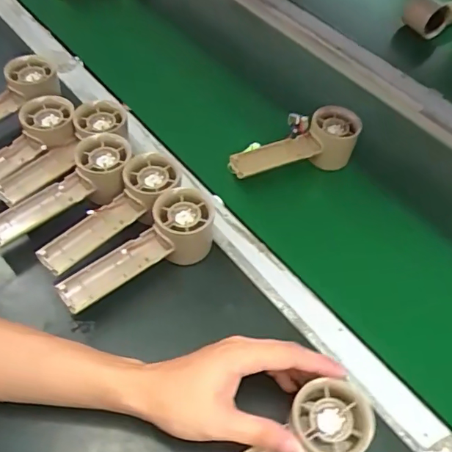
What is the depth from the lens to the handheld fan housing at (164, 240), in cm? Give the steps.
Edge pixels: (74, 314), (207, 199)
True span parallel to the image plane ≈ 16.5 cm
Span in pixels = √((207 − 74)² + (314 − 199)²) = 176 px
Focal length ≈ 480 px
Depth = focal length × true span / span in pixels = 480 × 16.5 / 176 = 45.0 cm
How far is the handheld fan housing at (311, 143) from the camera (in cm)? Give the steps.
Edge pixels: (230, 156), (355, 145)
True span parallel to the image plane ≈ 14.7 cm
Span in pixels = √((355 − 230)² + (156 − 145)²) = 125 px
Depth = focal length × true span / span in pixels = 480 × 14.7 / 125 = 56.4 cm
